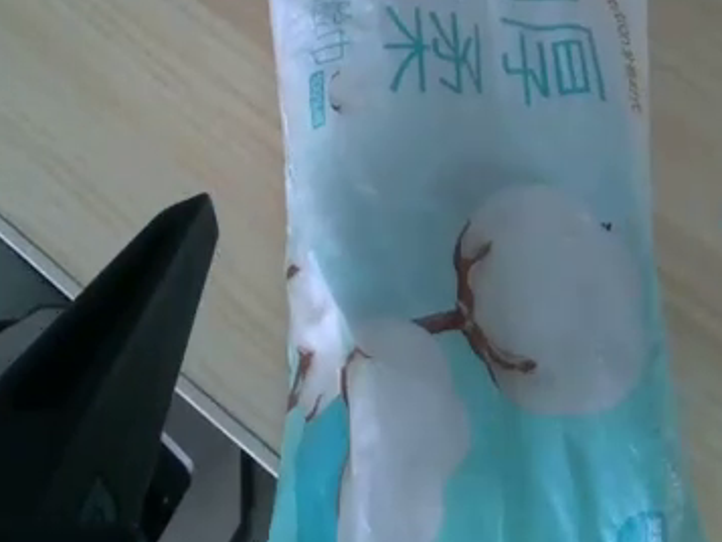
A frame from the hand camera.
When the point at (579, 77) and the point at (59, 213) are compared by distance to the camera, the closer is the point at (579, 77).
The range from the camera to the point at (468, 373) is 0.13 m.
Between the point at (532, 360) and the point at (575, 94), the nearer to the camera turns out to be the point at (532, 360).
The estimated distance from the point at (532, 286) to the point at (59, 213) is 0.17 m.
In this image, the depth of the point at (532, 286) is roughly 0.14 m.
